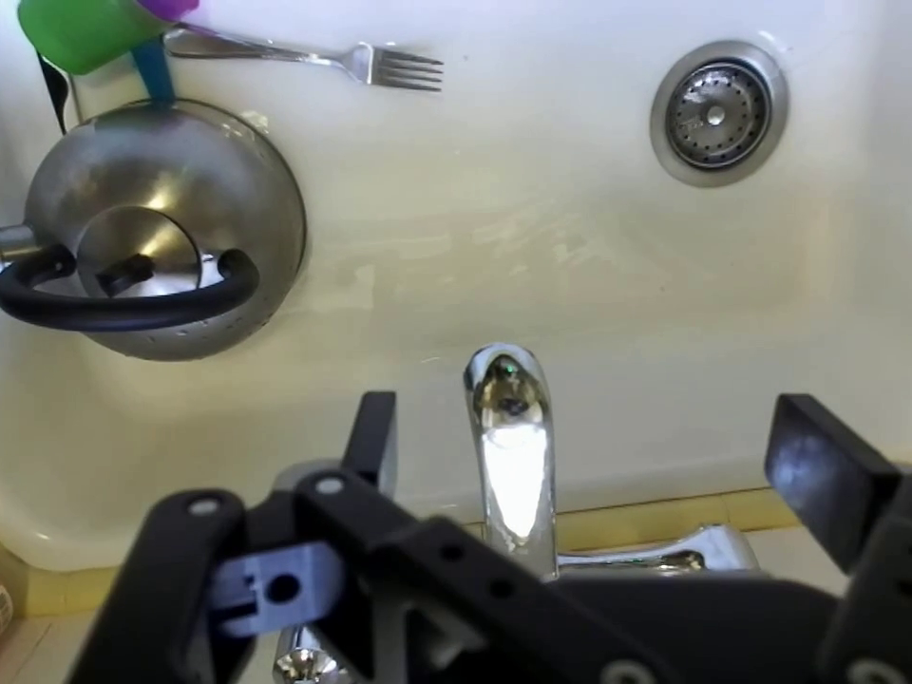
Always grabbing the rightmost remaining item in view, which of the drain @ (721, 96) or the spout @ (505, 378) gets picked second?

the spout

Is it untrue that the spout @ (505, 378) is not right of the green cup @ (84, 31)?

yes

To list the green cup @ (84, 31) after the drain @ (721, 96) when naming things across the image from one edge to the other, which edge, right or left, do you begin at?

right

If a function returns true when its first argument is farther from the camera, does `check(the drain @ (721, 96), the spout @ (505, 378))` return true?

yes

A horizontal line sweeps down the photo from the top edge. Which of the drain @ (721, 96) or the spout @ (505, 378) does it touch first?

the drain

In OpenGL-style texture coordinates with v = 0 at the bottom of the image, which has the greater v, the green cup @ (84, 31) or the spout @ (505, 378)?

the green cup

